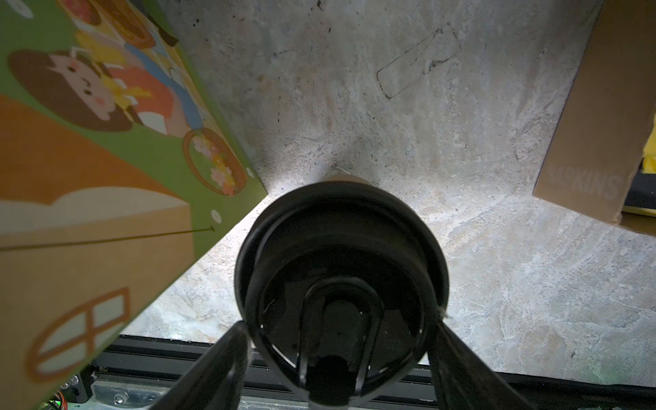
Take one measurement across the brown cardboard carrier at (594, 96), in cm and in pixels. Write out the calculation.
Physical span ≈ 11.1 cm
Opposite edges: (594, 27), (594, 218)
Span in the image = 218 − 27 = 191 px
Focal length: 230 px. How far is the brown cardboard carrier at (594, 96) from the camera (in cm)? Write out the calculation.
Distance = focal length × physical span / span in the image = 230 × 11.1 / 191 = 13.4 cm
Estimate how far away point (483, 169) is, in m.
0.171
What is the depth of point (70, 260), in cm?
6.1
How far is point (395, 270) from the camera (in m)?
0.078
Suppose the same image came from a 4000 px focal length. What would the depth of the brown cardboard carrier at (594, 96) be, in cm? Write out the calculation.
Distance = focal length × physical span / span in the image = 4000 × 11.1 / 191 = 232.5 cm
